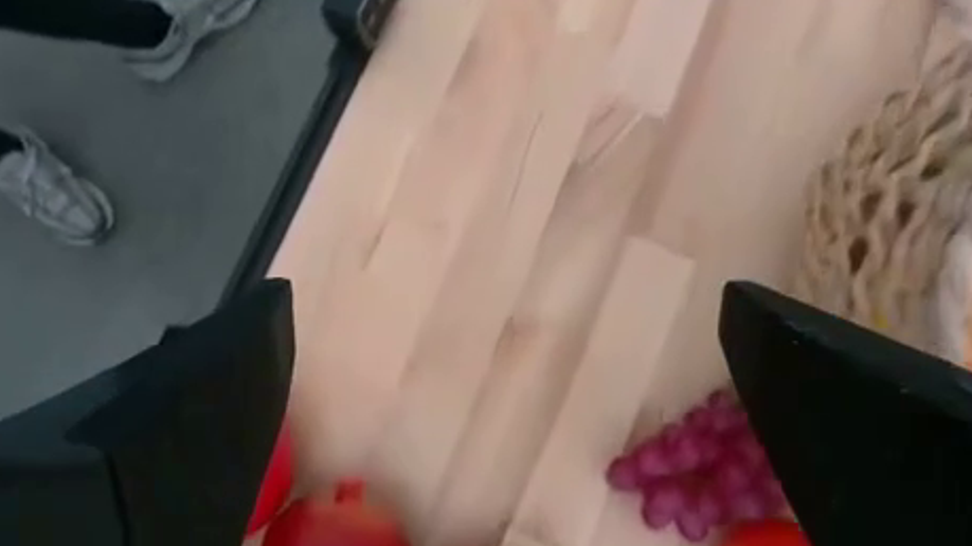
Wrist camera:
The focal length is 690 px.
<question>How far do I shift left or right to line up with the red fruit @ [337, 530]? I need it in m.</question>
<answer>left: 0.068</answer>
<question>From the wrist camera's point of view, how high or low is the red fruit @ [337, 530] relative to the gripper's aim? I need it in m.</question>
<answer>down: 0.221</answer>
<question>With 0.2 m more along my pointing direction, would I still be short of the red fruit @ [337, 530]?</question>
<answer>No</answer>
